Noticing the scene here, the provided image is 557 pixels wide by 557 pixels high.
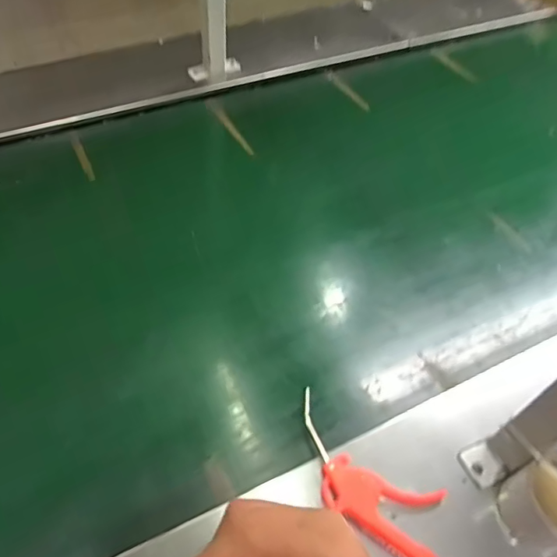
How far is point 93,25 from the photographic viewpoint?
2.254 meters

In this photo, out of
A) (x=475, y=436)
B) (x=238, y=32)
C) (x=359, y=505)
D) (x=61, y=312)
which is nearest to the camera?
(x=359, y=505)

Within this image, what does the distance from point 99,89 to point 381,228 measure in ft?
2.233

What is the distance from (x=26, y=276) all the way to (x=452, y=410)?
1.985ft

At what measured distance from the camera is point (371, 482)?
55.2 centimetres

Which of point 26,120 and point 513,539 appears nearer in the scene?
point 513,539

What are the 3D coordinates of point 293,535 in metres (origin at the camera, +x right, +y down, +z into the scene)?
(0.005, 0.106, 0.215)

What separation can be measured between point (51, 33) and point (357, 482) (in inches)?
95.29

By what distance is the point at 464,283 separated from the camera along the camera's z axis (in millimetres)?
781

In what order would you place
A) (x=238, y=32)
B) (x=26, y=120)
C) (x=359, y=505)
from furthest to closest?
(x=238, y=32) → (x=26, y=120) → (x=359, y=505)

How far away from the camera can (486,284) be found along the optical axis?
787 mm

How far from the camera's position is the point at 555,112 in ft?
3.549

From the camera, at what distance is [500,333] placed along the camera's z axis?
2.441 ft

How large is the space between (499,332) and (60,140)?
0.820 metres

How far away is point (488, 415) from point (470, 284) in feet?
0.718

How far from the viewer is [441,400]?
0.639 m

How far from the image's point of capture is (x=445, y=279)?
2.563 ft

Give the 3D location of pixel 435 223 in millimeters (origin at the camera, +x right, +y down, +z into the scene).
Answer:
(254, -92, 839)

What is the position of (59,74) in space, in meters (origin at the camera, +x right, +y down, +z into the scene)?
(-0.463, -0.432, 0.984)

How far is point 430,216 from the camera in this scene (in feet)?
2.754

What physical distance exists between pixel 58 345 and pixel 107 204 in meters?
0.240

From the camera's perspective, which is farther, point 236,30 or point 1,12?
point 1,12

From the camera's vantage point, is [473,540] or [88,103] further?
[88,103]
